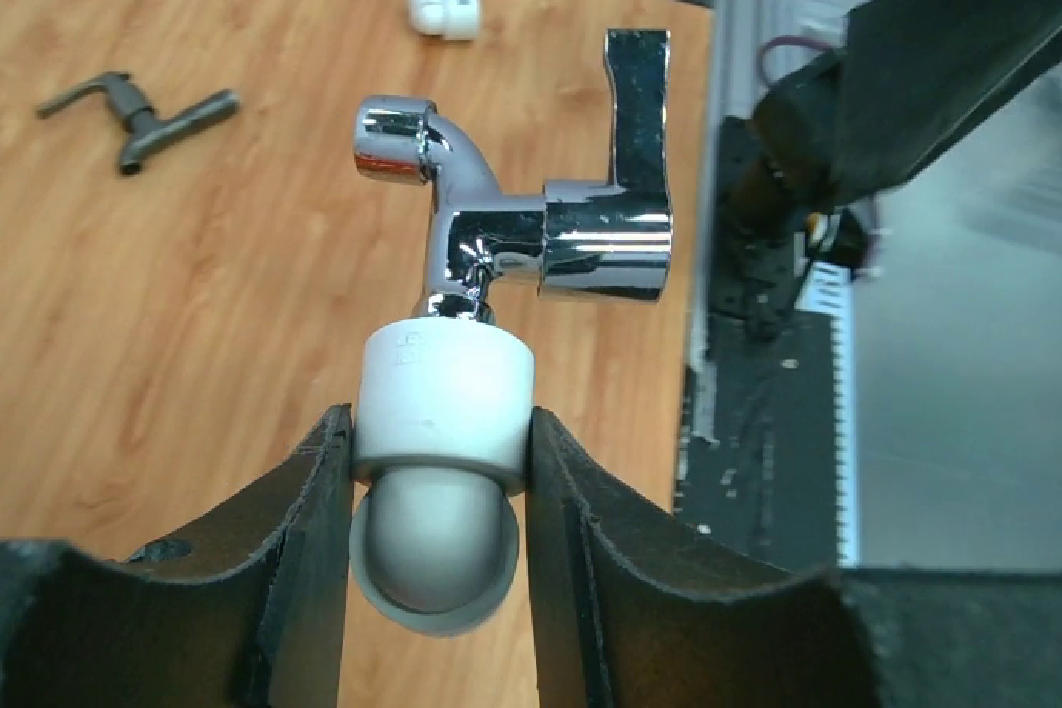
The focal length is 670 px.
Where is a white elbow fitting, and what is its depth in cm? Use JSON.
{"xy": [444, 411], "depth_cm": 12.4}
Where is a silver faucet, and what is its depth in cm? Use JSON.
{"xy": [579, 239], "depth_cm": 14.9}
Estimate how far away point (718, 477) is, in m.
0.464
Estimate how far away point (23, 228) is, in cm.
47.7
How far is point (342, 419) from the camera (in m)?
0.133
